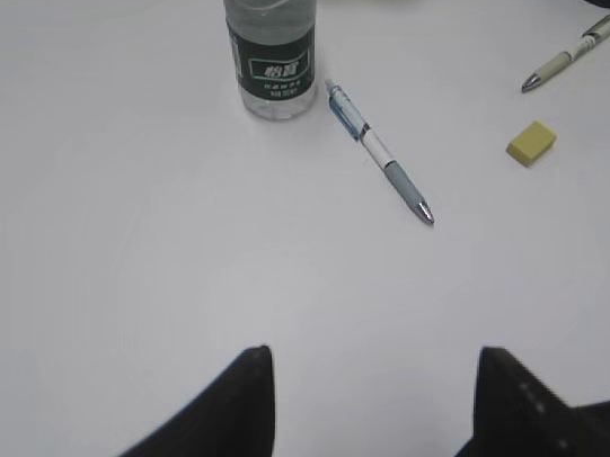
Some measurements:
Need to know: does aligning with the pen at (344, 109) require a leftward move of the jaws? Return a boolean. True
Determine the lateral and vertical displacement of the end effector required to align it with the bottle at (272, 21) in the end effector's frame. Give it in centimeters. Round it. 6 to the left and 8 up
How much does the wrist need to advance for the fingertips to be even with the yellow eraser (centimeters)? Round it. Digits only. 32
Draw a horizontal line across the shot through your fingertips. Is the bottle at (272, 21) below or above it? Above
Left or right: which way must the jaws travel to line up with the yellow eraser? right
